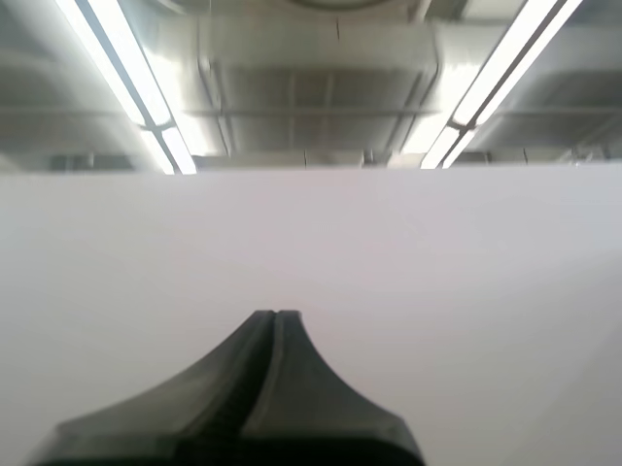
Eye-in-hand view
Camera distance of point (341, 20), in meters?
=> 1.637 meters
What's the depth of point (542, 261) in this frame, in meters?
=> 0.629 meters
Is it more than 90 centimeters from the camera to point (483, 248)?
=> nope
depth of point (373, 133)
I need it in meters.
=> 2.716 meters
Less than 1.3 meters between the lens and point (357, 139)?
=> nope
